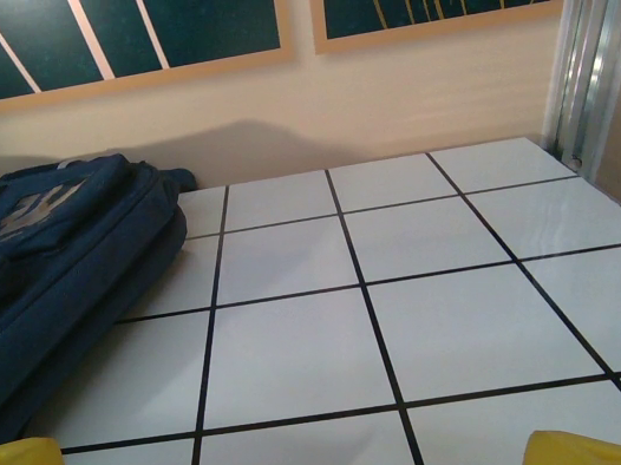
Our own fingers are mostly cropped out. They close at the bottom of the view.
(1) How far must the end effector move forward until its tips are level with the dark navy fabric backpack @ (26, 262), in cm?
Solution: 16.6
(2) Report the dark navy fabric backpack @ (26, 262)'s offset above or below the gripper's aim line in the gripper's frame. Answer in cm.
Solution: 2.9 down
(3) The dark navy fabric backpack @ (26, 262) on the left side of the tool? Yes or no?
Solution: yes
